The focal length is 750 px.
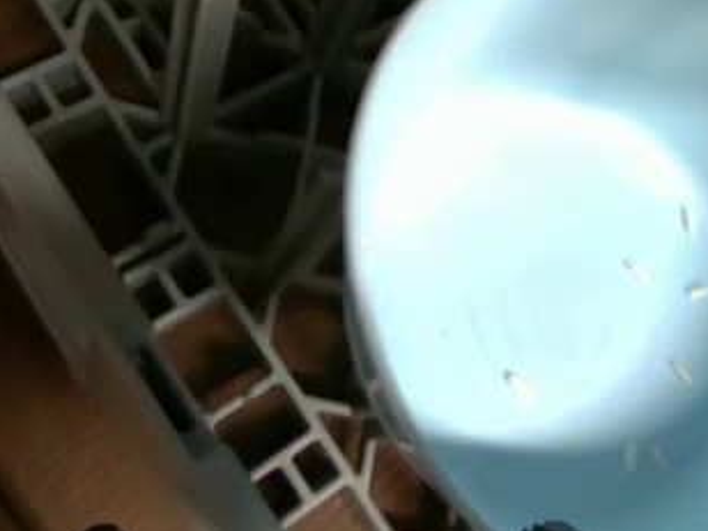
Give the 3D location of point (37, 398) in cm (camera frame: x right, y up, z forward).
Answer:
(-9.1, -3.9, 21.1)

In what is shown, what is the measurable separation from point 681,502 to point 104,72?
193 mm

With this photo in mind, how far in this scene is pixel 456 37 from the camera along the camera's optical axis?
0.134 metres

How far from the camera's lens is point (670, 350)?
16.0 cm

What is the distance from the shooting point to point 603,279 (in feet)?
0.521

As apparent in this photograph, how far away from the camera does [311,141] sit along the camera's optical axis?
22.8 cm

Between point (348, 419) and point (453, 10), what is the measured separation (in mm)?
134

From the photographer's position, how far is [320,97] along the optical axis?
245 mm

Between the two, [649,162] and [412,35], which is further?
[649,162]

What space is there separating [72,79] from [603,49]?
6.06 inches

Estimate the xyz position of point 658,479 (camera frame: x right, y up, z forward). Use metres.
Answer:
(0.062, -0.043, 0.151)

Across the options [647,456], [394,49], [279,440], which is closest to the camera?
[394,49]

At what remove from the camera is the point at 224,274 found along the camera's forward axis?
22.0cm

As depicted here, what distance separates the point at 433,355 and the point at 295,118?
12.5cm

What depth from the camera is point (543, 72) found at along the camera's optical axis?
0.151 meters

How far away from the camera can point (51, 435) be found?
0.209 meters

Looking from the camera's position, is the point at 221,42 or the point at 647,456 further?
the point at 221,42

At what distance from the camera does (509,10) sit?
13.5 centimetres

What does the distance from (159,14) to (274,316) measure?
101mm

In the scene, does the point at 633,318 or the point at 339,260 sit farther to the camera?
the point at 339,260

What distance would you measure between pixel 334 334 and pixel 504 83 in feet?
0.365

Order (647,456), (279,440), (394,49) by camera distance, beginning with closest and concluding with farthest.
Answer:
(394,49) → (647,456) → (279,440)

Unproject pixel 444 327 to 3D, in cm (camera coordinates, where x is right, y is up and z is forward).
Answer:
(1.7, -1.2, 14.4)
